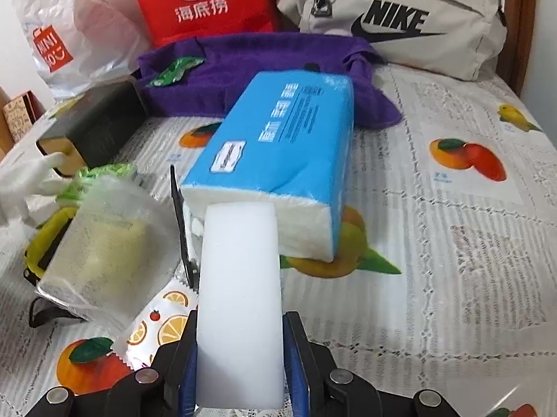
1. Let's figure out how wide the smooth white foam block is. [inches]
Approximately 1.2 in.
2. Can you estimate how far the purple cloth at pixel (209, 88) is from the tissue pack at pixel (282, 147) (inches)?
Approximately 6.8 in.
